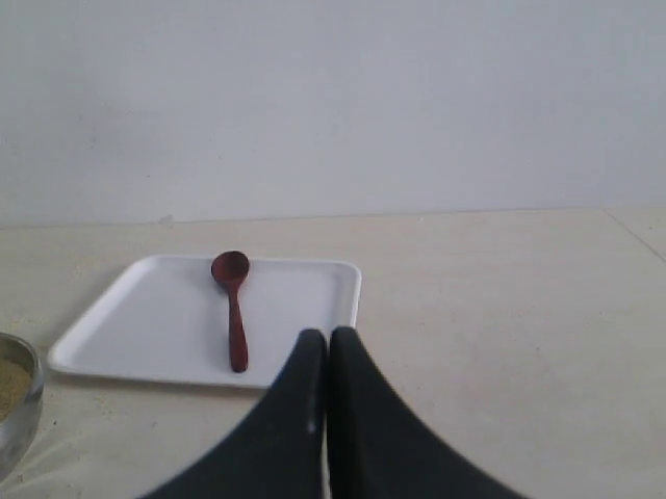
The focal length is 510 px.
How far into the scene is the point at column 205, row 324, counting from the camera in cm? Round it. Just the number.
49

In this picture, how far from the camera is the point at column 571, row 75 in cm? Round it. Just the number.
61

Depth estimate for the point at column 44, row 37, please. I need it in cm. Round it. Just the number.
60

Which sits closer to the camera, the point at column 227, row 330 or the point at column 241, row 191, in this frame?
point at column 227, row 330

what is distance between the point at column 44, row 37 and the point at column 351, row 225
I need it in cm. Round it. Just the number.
42

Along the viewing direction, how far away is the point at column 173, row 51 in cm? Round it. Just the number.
60

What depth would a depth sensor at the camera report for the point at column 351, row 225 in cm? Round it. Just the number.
68

